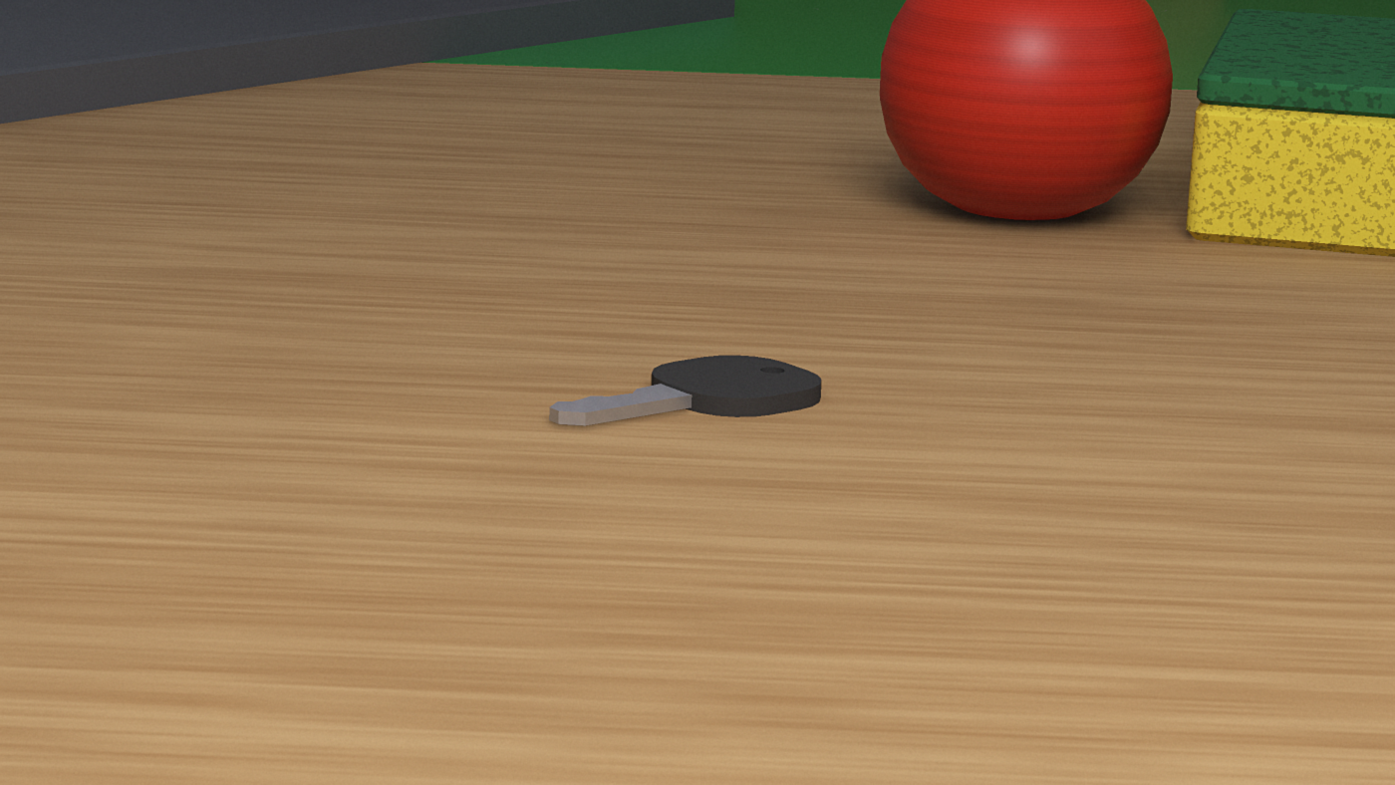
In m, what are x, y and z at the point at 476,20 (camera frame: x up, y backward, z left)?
(0.100, -0.819, 0.059)

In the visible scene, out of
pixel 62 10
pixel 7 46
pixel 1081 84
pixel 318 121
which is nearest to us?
pixel 1081 84

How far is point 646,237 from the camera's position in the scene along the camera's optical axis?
0.603 metres

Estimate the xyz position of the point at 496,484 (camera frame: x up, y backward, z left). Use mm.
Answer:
(-13, -436, 29)

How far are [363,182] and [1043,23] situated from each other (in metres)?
0.149

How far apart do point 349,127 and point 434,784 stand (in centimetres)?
39.9

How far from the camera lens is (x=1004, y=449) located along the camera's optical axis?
1.521 ft

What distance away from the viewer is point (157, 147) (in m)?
0.675

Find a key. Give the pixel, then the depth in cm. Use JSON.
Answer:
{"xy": [703, 392], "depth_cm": 47.8}

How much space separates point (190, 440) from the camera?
0.452 metres

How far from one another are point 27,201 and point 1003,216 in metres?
0.198

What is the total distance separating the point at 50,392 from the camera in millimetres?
475

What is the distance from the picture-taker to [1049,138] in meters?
0.604

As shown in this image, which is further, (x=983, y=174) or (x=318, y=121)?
(x=318, y=121)

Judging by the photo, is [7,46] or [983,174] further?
[7,46]

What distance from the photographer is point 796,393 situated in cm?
48.0

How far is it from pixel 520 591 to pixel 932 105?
245 mm

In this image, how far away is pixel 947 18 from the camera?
60.9cm
